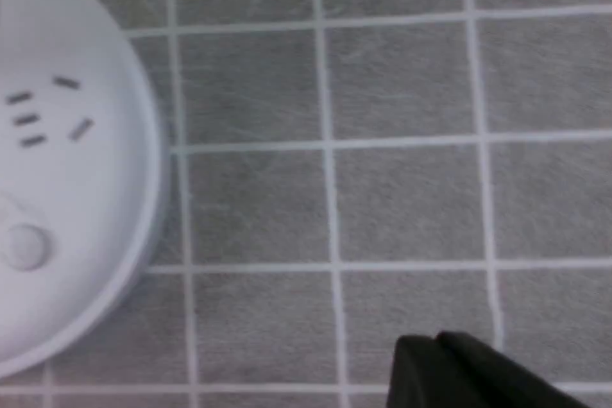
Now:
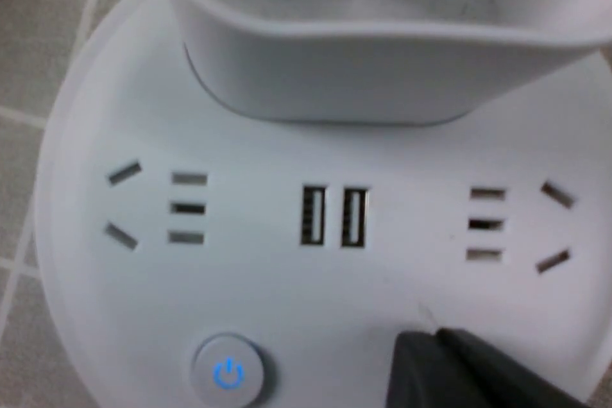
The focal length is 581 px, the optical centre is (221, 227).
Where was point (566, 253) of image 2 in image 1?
[88, 120]
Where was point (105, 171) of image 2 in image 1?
out of view
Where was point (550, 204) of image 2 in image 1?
[64, 91]
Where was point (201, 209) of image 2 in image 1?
out of view
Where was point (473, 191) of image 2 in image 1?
[10, 99]
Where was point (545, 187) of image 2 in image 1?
[57, 80]
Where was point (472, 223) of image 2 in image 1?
[18, 121]
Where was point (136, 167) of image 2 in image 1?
out of view
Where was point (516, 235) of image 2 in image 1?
[50, 120]
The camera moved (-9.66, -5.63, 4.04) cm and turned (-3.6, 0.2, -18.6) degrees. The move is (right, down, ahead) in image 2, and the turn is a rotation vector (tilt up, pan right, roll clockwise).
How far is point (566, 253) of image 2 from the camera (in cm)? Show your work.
In image 1: (88, 120)
Lens distortion: small
With the camera's turn undone = (88, 120) rotated by (3.6, -0.2, 18.6) degrees = (131, 44)
Parallax in x = 131 - 566 = -435 px
Pixels from centre = 131 - 221 = -90 px
Depth = (focal length * move right - pixels from centre * move ahead) / parallax = (581 * (-9.66) - (-90) * 4.04) / (-435) = (-5612.46 - (-363.6)) / (-435) = -5248.86 / (-435) = 12.1 cm
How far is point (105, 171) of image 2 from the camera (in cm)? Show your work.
In image 1: out of view, so can't triangulate
Depth ≈ 12.5 cm
